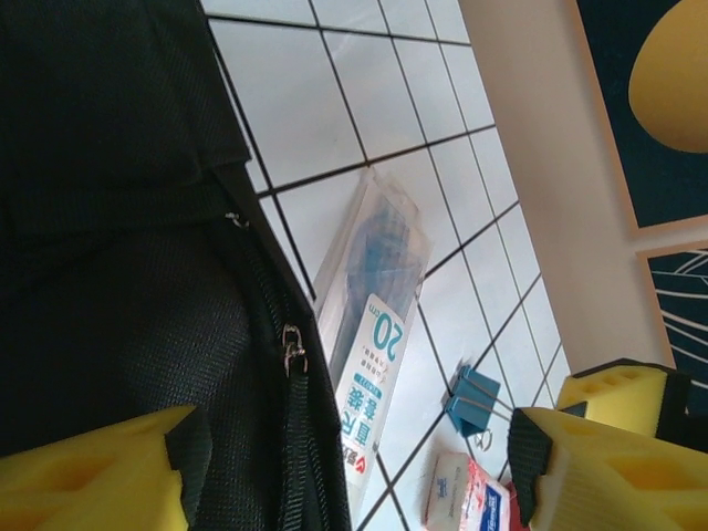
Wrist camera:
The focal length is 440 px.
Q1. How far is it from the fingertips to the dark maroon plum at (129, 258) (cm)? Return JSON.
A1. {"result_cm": null}

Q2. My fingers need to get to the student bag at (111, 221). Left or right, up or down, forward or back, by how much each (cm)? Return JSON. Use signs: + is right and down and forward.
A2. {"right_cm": -7.1, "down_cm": -2.9, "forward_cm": 4.8}

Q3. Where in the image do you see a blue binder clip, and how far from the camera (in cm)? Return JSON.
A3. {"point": [474, 401], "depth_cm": 35.0}

